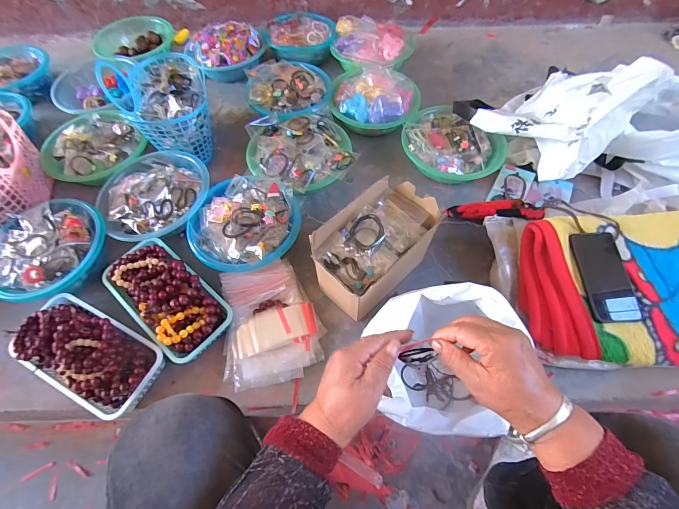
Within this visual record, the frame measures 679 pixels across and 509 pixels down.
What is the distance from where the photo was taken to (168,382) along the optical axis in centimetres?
60.3

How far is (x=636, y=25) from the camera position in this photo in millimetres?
1188

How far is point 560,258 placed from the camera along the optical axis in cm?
61.1

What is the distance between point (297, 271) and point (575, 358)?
0.534m

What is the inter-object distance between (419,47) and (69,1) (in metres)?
1.130

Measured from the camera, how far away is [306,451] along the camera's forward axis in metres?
0.292

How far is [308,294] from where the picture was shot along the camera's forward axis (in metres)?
0.679

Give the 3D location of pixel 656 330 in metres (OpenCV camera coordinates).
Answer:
(0.528, 0.127, 0.561)

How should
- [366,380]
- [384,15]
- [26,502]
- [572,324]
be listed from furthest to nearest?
[384,15] → [26,502] → [572,324] → [366,380]

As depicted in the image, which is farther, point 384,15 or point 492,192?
point 384,15

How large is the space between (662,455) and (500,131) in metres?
0.681

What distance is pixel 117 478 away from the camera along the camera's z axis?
307 millimetres

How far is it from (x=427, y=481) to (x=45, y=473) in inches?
31.39

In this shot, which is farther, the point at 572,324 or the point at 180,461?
the point at 572,324

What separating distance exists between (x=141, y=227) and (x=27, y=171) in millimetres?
295

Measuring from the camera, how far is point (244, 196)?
70.4 cm

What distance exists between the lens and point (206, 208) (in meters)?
0.684

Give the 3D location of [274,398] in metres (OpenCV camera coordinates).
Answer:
(-0.115, 0.255, 0.594)

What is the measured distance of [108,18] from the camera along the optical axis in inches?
44.18

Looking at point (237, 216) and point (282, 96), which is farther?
point (282, 96)

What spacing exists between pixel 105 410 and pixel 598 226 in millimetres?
934

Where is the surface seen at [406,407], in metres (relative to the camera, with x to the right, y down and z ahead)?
(0.101, 0.232, 0.511)

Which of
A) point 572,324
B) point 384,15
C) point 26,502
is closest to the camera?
point 572,324
